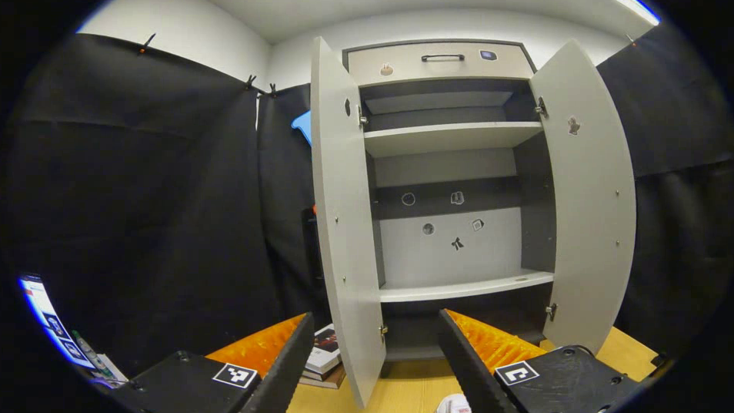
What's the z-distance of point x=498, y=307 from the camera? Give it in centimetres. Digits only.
68.5
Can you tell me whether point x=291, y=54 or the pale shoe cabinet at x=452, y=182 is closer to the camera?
pale shoe cabinet at x=452, y=182
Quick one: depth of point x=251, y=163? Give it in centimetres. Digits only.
105.2
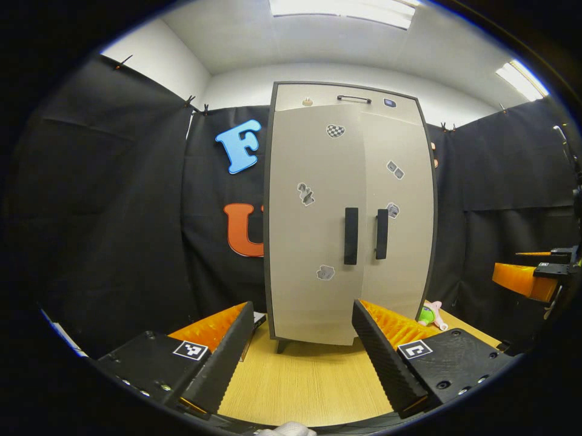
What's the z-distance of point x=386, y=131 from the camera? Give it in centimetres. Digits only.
42.4
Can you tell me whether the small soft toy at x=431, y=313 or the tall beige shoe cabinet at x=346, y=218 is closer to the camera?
tall beige shoe cabinet
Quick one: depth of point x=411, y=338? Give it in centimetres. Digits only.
7.0
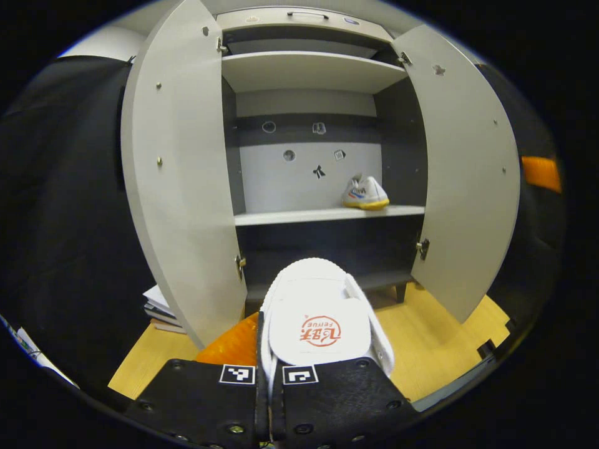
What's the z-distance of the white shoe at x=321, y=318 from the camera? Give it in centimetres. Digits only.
10.8
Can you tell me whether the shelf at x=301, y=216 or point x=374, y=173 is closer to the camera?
shelf at x=301, y=216
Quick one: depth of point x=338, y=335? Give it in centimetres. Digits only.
9.7
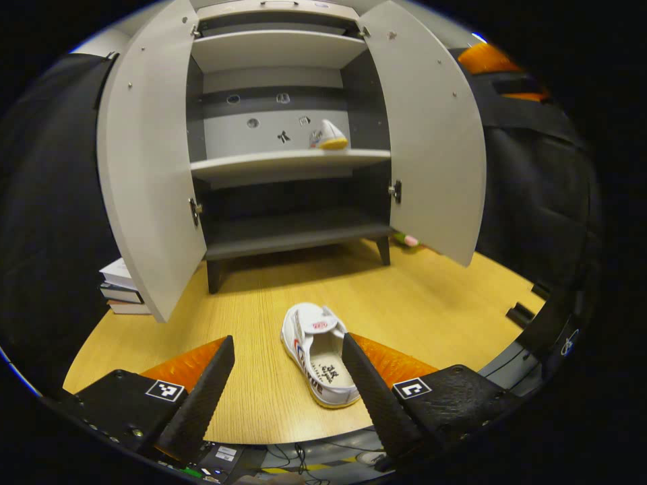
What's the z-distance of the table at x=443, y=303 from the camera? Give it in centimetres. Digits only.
38.4
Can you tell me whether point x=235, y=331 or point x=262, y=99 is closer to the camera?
point x=235, y=331
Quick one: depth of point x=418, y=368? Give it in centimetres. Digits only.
9.3
